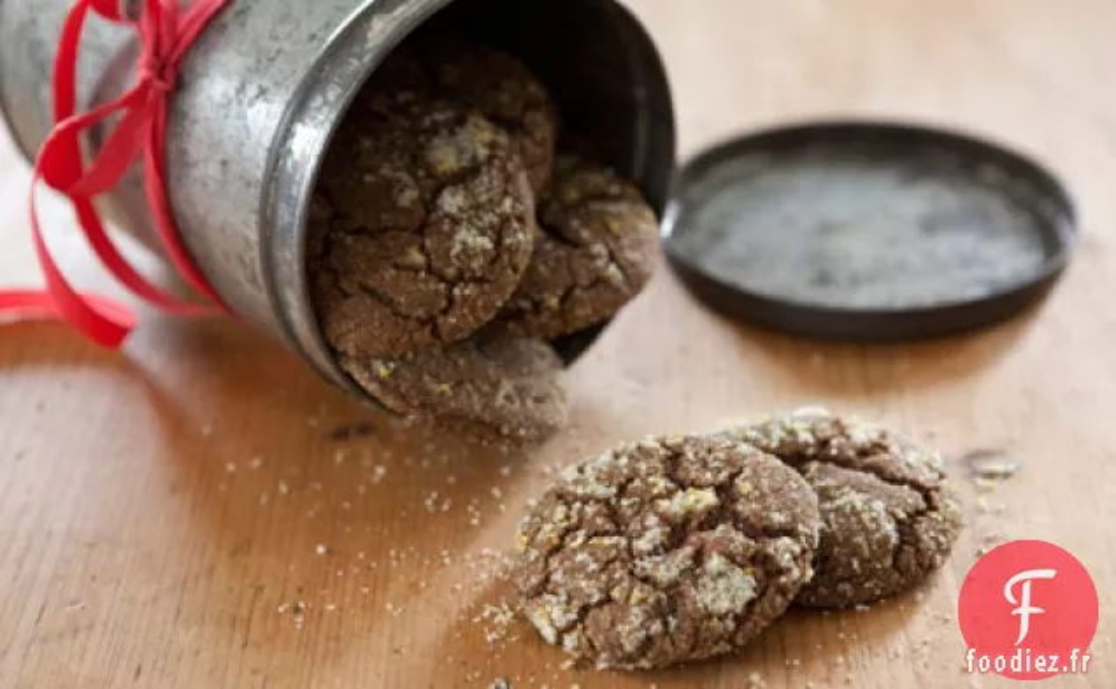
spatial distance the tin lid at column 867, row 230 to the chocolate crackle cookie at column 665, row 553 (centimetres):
19.3
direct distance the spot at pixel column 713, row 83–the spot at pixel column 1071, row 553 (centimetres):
29.0
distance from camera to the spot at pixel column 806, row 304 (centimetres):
57.2
